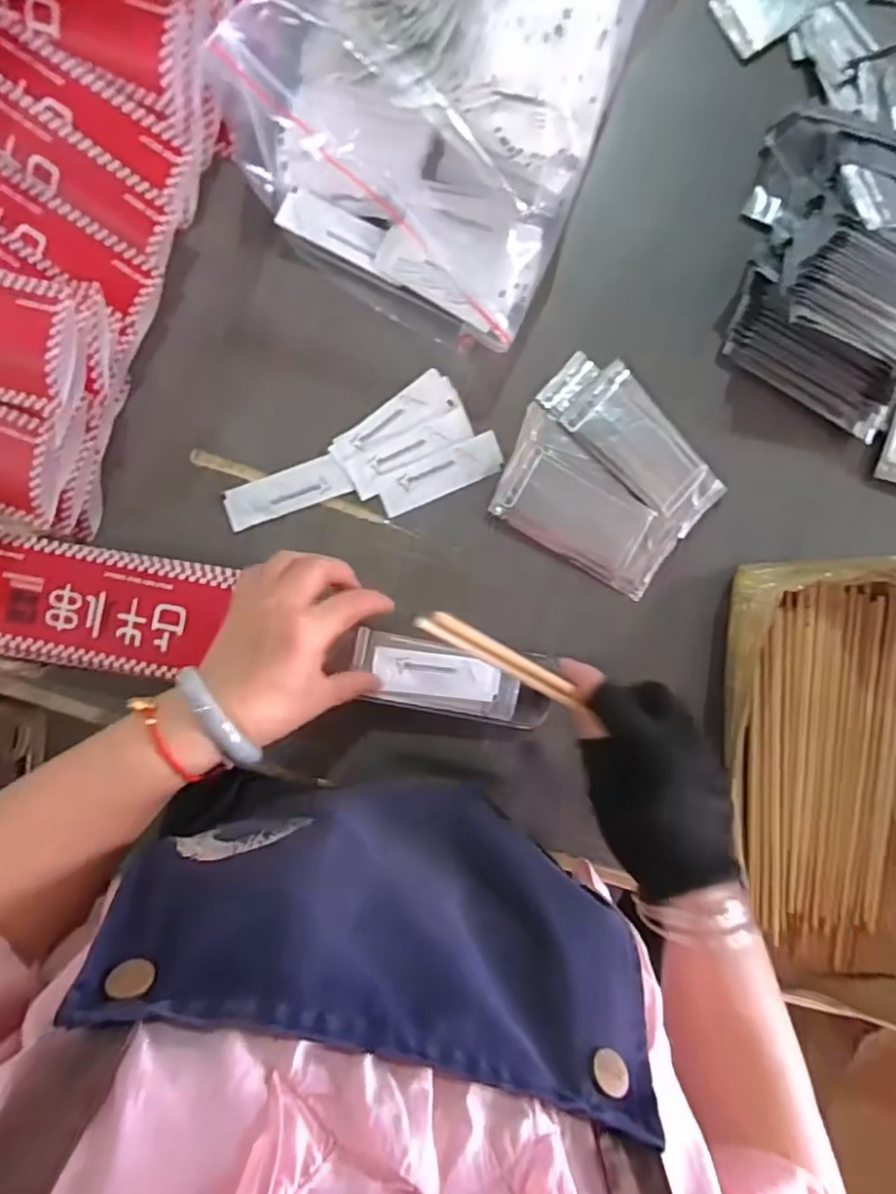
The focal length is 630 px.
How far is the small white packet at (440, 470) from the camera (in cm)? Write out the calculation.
Endpoints: (380, 500), (499, 447)
Actual size: about 9.5 cm
Apparent size = sqrt((499 - 380)^2 + (500 - 447)^2) = 130 px
Distance from the camera = focal length * actual size / apparent size = 630 * 9.5 / 130 = 46.0 cm
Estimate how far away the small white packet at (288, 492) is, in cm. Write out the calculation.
Endpoints: (226, 514), (344, 471)
Actual size: about 9.1 cm
Apparent size = sqrt((344 - 226)^2 + (514 - 471)^2) = 126 px
Distance from the camera = focal length * actual size / apparent size = 630 * 9.1 / 126 = 45.5 cm
